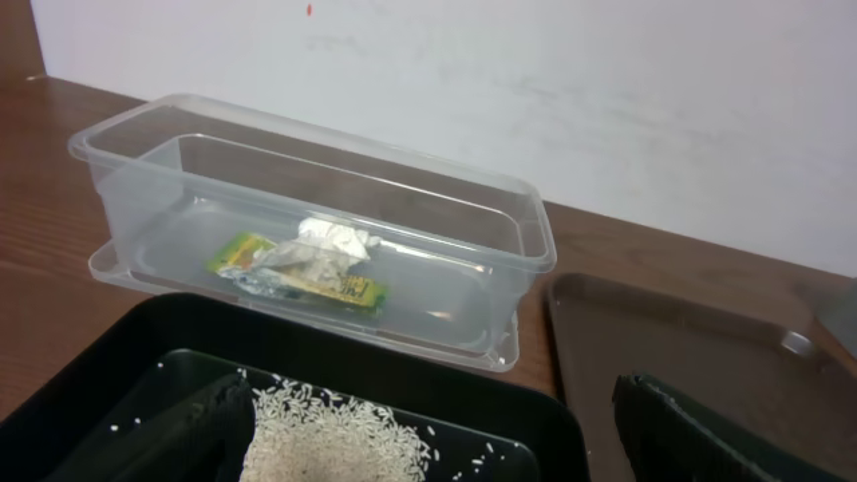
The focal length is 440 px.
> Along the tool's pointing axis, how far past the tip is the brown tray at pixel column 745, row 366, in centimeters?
The brown tray at pixel column 745, row 366: 24.2 centimeters.
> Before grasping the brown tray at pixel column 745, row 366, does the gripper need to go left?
nope
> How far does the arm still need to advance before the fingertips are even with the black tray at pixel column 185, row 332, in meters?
0.151 meters.
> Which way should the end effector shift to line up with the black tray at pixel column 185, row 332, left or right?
Left.
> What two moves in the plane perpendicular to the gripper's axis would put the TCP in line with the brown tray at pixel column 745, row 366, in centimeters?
It's 29.5 centimeters to the right and 21.1 centimeters down in the gripper's frame.
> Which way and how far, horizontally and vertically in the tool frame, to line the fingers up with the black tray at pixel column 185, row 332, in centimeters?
The alignment correction needed for the black tray at pixel column 185, row 332 in the gripper's frame is 15.7 centimeters to the left and 10.2 centimeters down.
